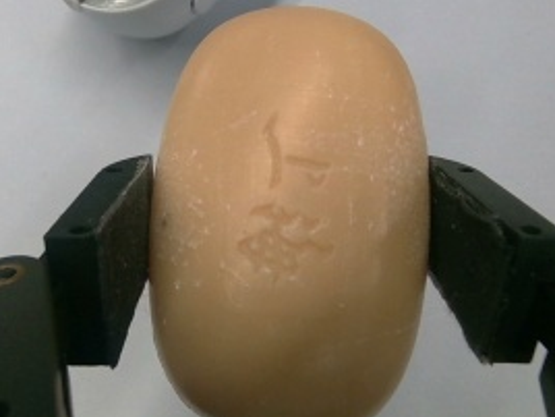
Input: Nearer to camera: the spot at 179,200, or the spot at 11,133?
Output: The spot at 179,200
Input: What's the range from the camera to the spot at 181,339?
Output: 84 millimetres
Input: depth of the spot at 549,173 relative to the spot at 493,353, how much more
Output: 123 millimetres
